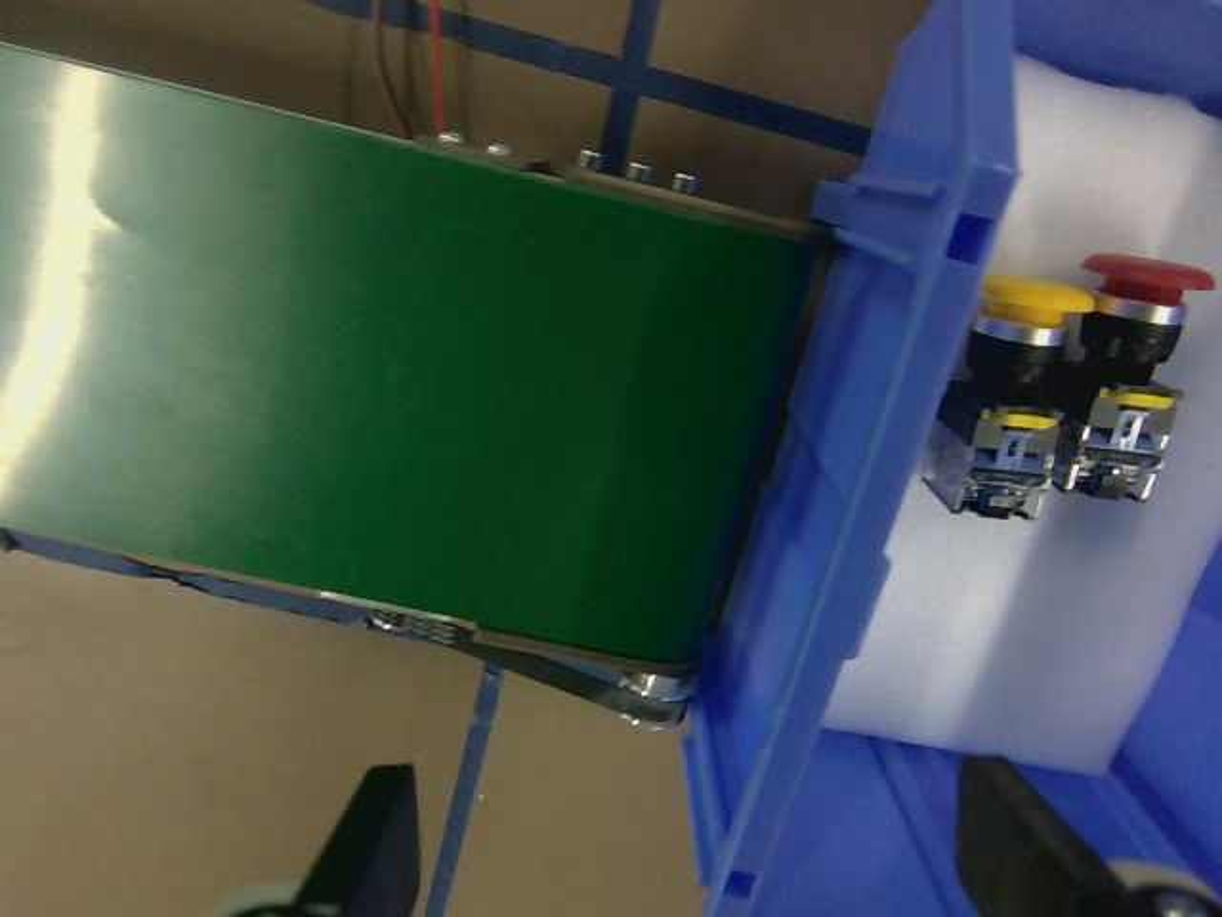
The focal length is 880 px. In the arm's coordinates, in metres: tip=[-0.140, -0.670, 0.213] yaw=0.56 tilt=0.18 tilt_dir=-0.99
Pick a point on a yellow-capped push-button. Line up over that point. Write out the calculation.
Yellow-capped push-button: pixel (1009, 383)
Spot straight below the gripper: (651, 527)
Offset right in the picture ~ 0.122 m
Offset up in the picture ~ 0.043 m
Picture right, in the arm's axes = (cos(yaw), sin(yaw)) = (cos(0.56), sin(0.56)) = (0.847, 0.531)
Picture up, in the arm's axes = (-sin(yaw), cos(yaw)) = (-0.531, 0.847)
Move = offset right * picture right + offset up * picture up = 0.122 * (0.847, 0.531) + 0.043 * (-0.531, 0.847) = (0.081, 0.101) m
Goal = tip + move = (-0.140, -0.670) + (0.081, 0.101) = (-0.059, -0.569) m
Distance to move = sqrt(0.081**2 + 0.101**2) = 0.129 m
Already lined up (within 0.02 m)? 0.129 >= 0.02, so no
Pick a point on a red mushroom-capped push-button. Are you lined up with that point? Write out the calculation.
Red mushroom-capped push-button: pixel (1127, 383)
Spot straight below the gripper: (651, 527)
Offset right in the picture ~ 0.161 m
Offset up in the picture ~ 0.043 m
Picture right, in the arm's axes = (cos(yaw), sin(yaw)) = (cos(0.56), sin(0.56)) = (0.847, 0.531)
Picture up, in the arm's axes = (-sin(yaw), cos(yaw)) = (-0.531, 0.847)
Move = offset right * picture right + offset up * picture up = 0.161 * (0.847, 0.531) + 0.043 * (-0.531, 0.847) = (0.114, 0.122) m
Goal = tip + move = (-0.140, -0.670) + (0.114, 0.122) = (-0.026, -0.548) m
Distance to move = sqrt(0.114**2 + 0.122**2) = 0.167 m
Lined up (within 0.02 m)? 0.167 >= 0.02, so no
